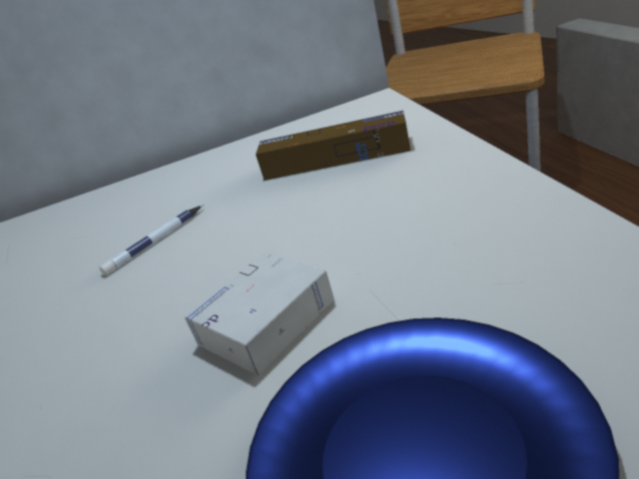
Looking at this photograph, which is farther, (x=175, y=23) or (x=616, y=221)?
(x=175, y=23)

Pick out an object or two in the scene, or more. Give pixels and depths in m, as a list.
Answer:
- marker [148,240]: 0.641 m

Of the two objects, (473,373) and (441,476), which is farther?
(473,373)

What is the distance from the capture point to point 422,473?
322 millimetres

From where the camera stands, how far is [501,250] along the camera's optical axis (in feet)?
1.585

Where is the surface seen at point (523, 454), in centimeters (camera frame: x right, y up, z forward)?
(11.6, -12.2, 31.7)

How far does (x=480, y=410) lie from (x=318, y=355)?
119 mm

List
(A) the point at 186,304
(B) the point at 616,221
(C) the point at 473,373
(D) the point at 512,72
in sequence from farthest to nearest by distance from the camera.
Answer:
(D) the point at 512,72
(A) the point at 186,304
(B) the point at 616,221
(C) the point at 473,373

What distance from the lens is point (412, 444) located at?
1.114 feet

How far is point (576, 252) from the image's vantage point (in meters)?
0.457

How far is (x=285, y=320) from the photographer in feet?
1.437

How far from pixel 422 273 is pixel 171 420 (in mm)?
236

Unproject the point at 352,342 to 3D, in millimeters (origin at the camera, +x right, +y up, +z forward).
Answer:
(25, -76, 410)

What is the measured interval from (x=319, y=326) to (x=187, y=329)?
0.409 feet

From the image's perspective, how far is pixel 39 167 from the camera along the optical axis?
0.838 m

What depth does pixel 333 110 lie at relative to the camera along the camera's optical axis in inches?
34.86

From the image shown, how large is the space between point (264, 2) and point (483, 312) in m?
0.608

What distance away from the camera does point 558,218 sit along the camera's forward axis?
50.3 centimetres
